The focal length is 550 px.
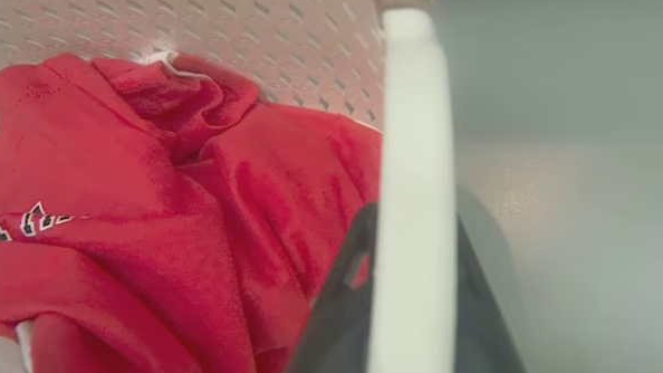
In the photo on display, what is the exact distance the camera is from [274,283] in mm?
182

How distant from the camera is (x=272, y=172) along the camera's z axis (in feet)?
0.61

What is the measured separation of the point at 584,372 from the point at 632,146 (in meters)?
0.08

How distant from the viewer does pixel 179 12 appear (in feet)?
0.62

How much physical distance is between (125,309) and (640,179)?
17.6 centimetres

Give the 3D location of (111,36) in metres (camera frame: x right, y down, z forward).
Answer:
(-0.080, -0.055, 0.209)

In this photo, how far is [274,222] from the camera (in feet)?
0.61

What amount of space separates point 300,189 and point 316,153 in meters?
0.01

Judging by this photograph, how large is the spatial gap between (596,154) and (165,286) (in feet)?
0.51

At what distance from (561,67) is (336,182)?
0.10 metres

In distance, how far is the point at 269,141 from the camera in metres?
0.20

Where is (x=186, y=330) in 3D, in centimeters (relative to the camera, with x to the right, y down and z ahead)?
(-4.3, 4.3, 17.3)

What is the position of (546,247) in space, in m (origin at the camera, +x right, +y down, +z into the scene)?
(0.080, 0.023, 0.199)

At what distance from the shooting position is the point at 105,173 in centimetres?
19.0

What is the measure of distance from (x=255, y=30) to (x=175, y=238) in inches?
2.83

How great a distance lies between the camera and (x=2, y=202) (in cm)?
19.8

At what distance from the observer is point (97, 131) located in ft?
0.64

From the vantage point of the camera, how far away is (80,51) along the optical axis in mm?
218
